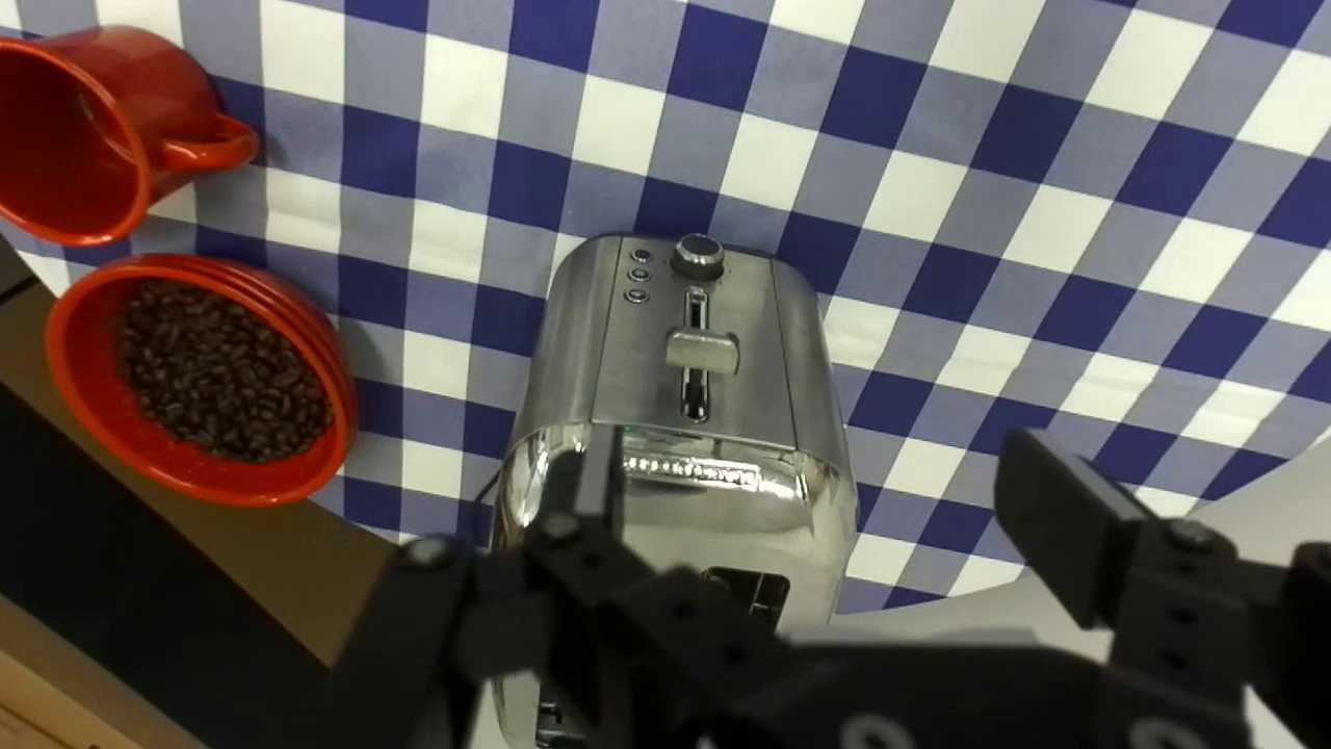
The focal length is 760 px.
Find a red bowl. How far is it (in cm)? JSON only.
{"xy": [229, 482], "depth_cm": 45.7}
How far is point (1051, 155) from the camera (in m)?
0.385
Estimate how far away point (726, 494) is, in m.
0.280
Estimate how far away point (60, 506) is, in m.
0.673
